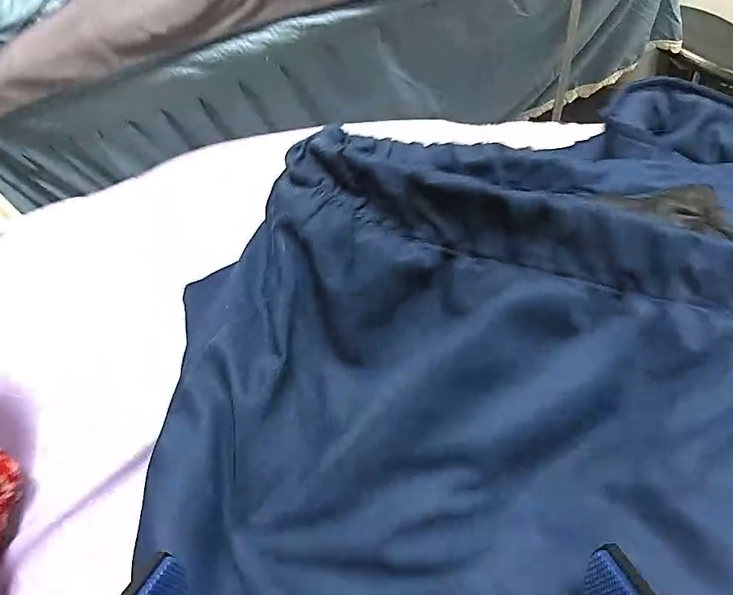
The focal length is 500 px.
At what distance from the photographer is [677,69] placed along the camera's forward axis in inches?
32.23

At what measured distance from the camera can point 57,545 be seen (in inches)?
8.85

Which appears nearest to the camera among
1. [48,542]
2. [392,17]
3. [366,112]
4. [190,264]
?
[48,542]

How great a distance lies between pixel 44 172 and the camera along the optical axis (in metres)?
1.103

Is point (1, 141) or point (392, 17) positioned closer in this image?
point (392, 17)

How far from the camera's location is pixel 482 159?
224mm

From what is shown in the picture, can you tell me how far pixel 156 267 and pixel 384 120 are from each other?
672 millimetres

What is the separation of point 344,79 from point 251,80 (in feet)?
0.555

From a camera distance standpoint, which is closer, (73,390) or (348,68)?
(73,390)

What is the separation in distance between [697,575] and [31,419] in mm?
367

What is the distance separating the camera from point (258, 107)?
0.901 metres

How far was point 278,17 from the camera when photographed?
0.713m

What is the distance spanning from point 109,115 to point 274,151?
2.659 ft

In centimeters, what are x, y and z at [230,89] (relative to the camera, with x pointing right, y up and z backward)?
(-25.0, 40.1, -86.3)

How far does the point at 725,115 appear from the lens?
0.239 metres

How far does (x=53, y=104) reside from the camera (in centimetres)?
90.1

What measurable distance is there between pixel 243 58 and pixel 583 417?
846 mm

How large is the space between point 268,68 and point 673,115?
2.389ft

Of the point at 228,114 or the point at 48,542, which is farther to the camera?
the point at 228,114

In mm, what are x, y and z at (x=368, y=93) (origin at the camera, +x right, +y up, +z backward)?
(1, 368, -843)

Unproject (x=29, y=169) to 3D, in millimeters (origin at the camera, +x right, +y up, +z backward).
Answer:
(-879, 391, -1086)

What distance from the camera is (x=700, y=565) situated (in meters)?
0.109

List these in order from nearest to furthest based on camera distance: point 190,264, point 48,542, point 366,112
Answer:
point 48,542 → point 190,264 → point 366,112
